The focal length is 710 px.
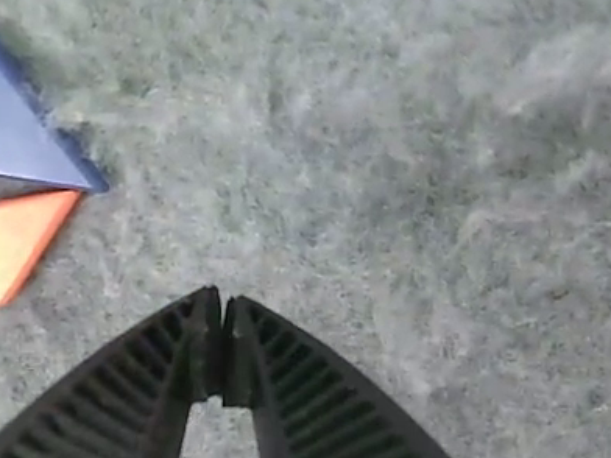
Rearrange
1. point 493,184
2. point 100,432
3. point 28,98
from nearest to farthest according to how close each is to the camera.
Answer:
point 100,432
point 28,98
point 493,184

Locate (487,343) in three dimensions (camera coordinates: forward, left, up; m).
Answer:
(0.204, -0.050, -0.032)

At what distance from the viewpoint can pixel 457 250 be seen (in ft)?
0.642

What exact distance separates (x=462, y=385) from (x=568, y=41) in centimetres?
9.7

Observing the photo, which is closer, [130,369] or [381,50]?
[130,369]

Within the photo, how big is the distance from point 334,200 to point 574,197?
6.4 centimetres

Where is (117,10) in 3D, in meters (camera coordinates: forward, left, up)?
(0.171, 0.046, 0.054)

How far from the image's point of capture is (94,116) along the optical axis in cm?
17.7

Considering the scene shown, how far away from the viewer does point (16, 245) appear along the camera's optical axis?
17.4 centimetres

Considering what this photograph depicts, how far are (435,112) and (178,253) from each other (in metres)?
0.077

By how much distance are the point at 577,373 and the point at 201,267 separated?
110 millimetres

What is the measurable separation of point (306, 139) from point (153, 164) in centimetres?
4.0

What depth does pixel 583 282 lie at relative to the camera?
201 millimetres

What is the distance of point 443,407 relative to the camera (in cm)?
20.7

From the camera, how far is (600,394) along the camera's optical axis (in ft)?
0.692

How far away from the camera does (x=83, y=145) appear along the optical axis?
17.7 cm

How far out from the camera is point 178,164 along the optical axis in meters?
0.182

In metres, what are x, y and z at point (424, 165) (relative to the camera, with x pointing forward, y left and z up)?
(0.189, -0.031, 0.017)

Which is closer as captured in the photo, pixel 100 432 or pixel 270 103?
pixel 100 432

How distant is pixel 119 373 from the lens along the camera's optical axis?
10.5 cm

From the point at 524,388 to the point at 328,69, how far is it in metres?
0.106

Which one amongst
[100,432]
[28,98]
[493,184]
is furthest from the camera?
[493,184]

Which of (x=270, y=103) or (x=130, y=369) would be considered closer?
(x=130, y=369)
